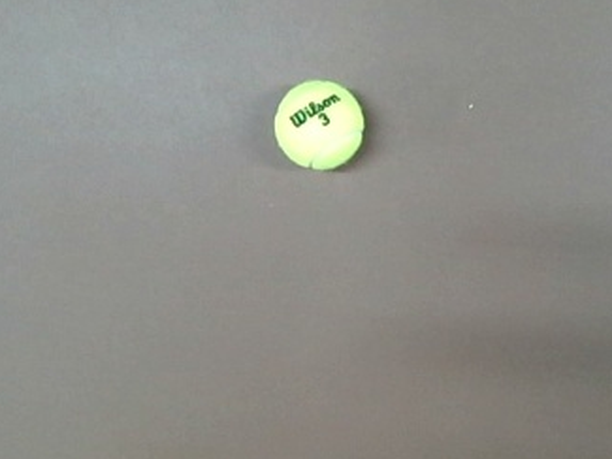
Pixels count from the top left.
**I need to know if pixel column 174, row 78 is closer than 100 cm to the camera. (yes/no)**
Yes

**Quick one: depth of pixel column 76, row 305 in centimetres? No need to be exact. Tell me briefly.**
Approximately 65 cm.

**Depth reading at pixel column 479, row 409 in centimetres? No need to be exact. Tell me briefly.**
Depth: 62 cm.

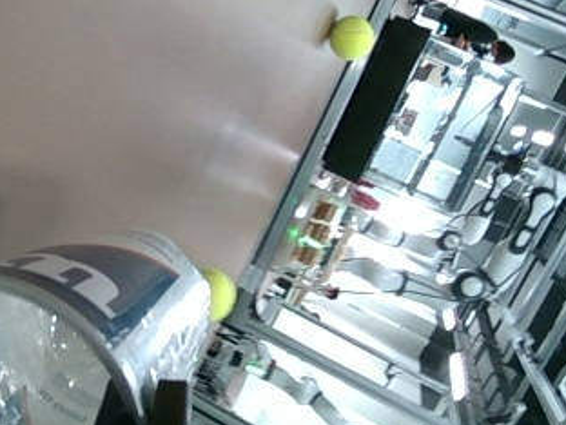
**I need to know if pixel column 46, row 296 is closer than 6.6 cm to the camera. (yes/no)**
No

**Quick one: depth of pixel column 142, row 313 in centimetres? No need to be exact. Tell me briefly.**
Approximately 17 cm.

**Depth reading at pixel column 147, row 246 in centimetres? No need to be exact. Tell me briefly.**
Depth: 23 cm.

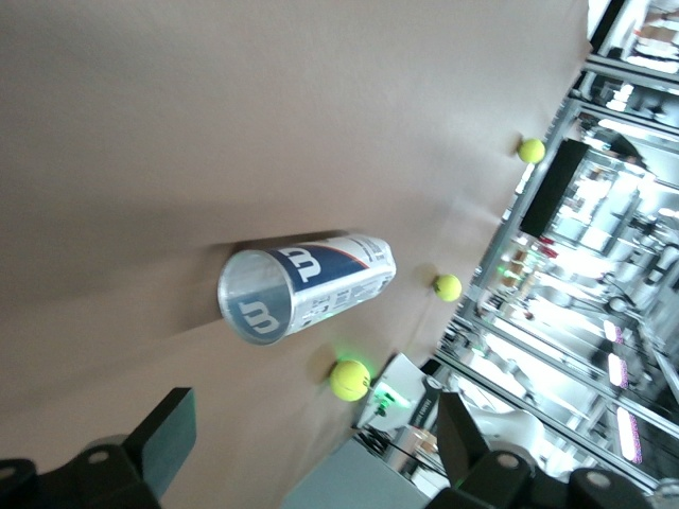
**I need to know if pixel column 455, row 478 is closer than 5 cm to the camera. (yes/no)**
No

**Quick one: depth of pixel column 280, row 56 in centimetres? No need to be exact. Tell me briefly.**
Approximately 27 cm.

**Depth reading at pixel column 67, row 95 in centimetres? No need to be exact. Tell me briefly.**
Depth: 18 cm.

